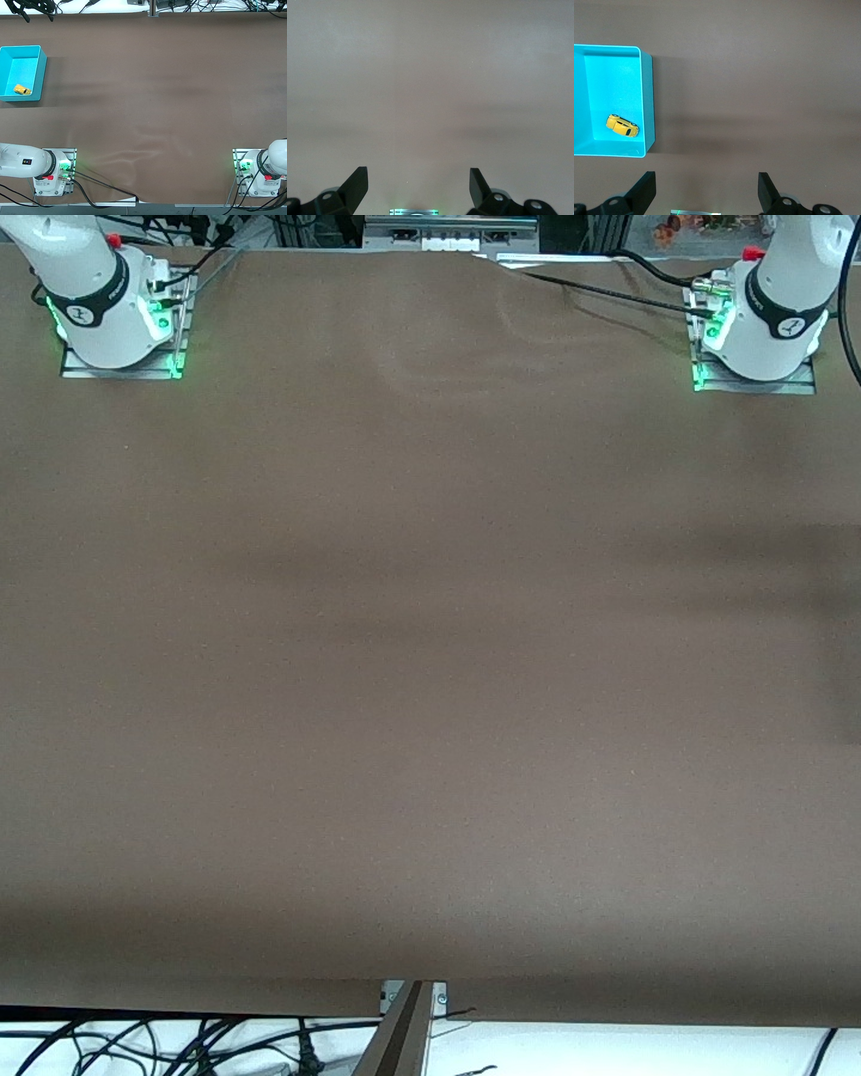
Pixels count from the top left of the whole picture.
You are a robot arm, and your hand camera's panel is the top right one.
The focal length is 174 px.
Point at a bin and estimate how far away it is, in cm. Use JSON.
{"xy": [646, 99], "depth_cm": 51.3}
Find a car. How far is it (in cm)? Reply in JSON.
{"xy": [622, 126], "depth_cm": 55.9}
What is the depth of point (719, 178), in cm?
63.6
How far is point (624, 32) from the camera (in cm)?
53.8
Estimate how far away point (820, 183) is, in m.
0.635
